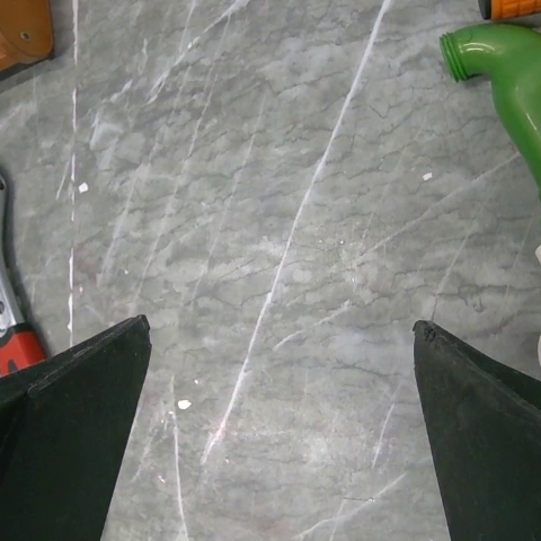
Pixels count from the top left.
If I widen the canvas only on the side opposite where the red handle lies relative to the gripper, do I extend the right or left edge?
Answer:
right
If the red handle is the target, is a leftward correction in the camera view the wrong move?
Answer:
no
